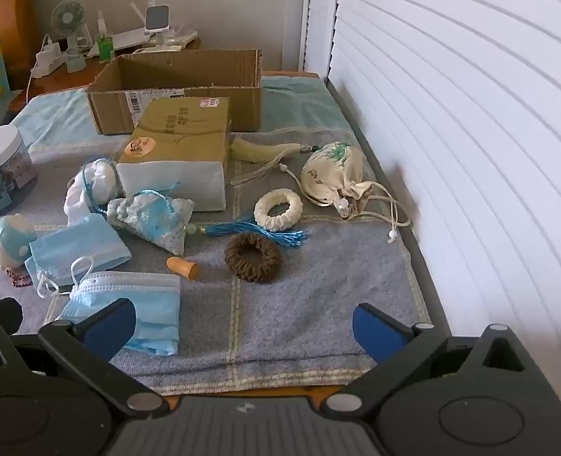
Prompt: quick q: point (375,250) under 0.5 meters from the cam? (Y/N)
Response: Y

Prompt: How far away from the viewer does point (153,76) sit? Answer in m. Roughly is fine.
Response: 0.47 meters

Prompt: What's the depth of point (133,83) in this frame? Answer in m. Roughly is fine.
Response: 0.47 meters

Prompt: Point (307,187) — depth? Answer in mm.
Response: 324 millimeters

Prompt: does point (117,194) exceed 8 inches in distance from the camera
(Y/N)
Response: Y

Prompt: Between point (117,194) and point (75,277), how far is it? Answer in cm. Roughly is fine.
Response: 10 centimeters

